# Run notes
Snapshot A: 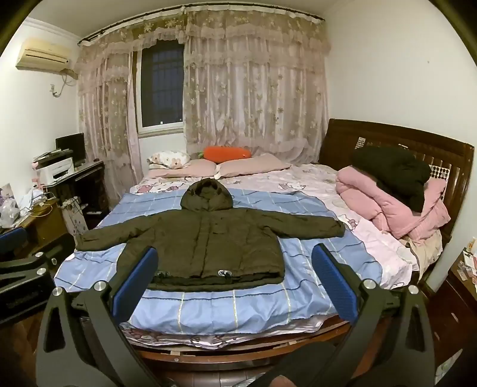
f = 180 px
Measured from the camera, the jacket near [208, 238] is 29.2 inches away.
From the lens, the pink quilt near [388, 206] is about 26.9 inches away.
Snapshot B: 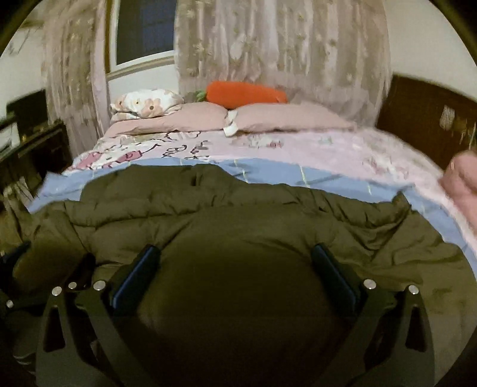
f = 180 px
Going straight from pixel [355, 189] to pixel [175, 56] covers 47.2 inches.
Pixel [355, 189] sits 14.6 inches from the camera.
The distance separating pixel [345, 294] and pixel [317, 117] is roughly 39.5 inches.
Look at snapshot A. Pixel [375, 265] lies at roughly 19.2 inches from the camera.
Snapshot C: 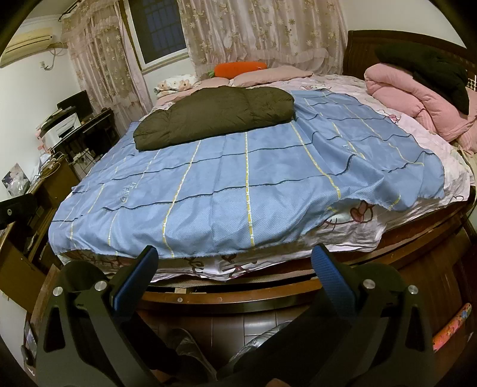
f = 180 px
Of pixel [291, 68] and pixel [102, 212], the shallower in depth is pixel [102, 212].
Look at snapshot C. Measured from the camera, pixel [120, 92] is 57.5 inches away.
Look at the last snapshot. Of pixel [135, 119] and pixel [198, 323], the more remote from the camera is pixel [135, 119].
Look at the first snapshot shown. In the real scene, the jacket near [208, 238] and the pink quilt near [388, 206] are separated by 34.7 inches, point to point.
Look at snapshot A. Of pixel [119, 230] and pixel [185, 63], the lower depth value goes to pixel [119, 230].
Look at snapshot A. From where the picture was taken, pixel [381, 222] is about 28.2 inches away.
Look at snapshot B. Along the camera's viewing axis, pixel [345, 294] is 2.6 inches out.
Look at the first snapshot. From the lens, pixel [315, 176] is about 61.3 inches away.
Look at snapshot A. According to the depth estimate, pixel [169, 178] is 63.1 inches from the camera.
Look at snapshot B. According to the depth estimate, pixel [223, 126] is 31.1 inches from the camera.
